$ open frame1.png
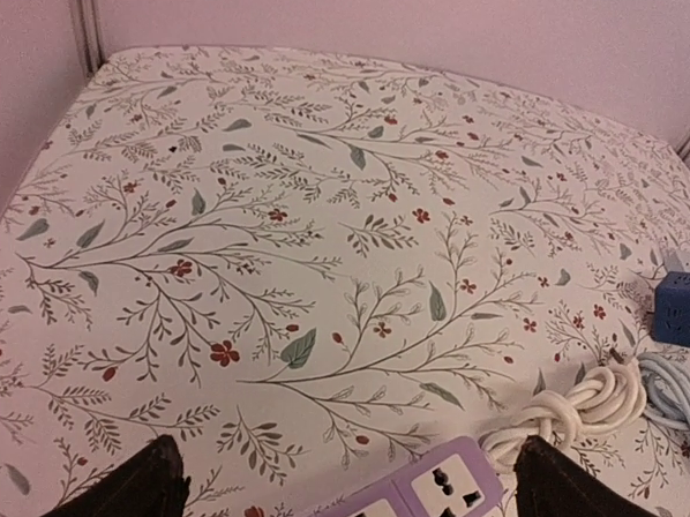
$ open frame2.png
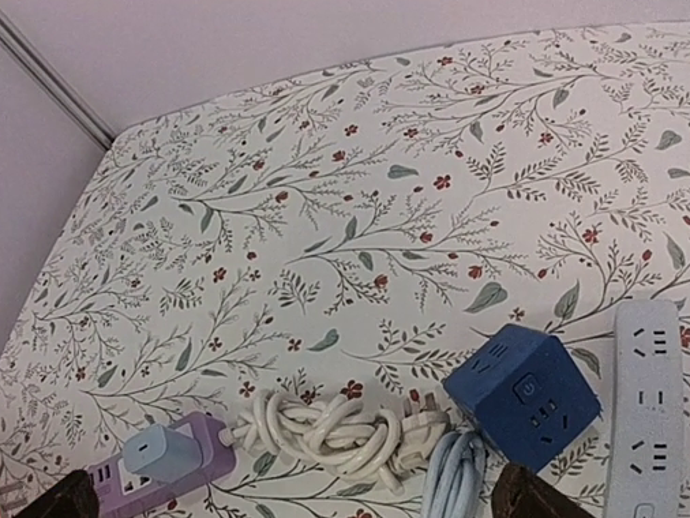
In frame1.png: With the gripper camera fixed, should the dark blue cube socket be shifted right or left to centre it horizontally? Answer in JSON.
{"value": "left"}
